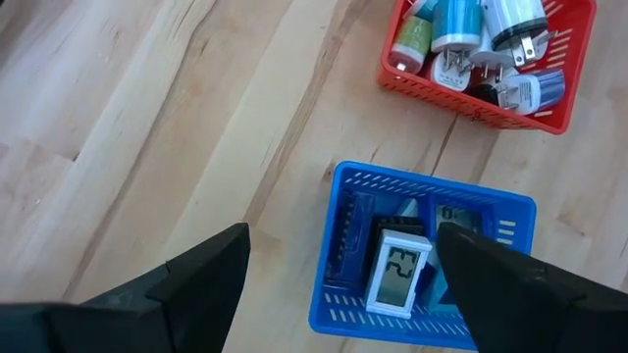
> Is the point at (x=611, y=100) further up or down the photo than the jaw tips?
Up
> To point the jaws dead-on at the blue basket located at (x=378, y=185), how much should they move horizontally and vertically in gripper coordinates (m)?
Right 0.038 metres / down 0.036 metres
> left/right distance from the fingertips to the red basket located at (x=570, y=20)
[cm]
Right 19.5 centimetres
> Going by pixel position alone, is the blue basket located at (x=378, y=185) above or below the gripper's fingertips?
Above
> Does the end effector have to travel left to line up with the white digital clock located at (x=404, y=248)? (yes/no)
No
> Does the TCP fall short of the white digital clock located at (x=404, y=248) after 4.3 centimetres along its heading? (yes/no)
Yes
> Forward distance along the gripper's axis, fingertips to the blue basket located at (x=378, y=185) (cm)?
14.1 centimetres
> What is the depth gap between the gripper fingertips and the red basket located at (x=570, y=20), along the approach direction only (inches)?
7.4 inches
